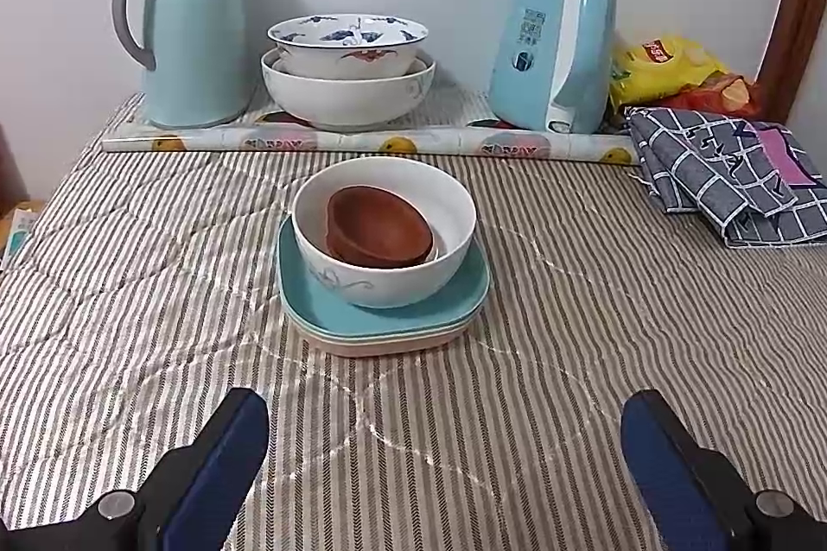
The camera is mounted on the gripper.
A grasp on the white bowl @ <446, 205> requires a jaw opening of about 0.116 m.
